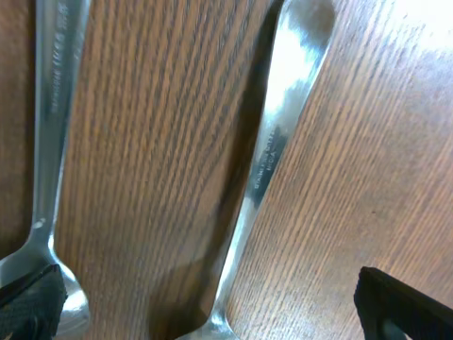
Lateral offset, tool tip to the metal spoon at (61, 14) in millimetres?
Answer:
Left: 44 mm.
Vertical offset of the metal spoon at (61, 14) w.r.t. gripper axis, tool frame. Use millimetres.
Answer:
Up: 75 mm.
how far do the fingers have to go forward to get to the metal spoon at (61, 14)
Use millimetres.
Answer:
About 32 mm.
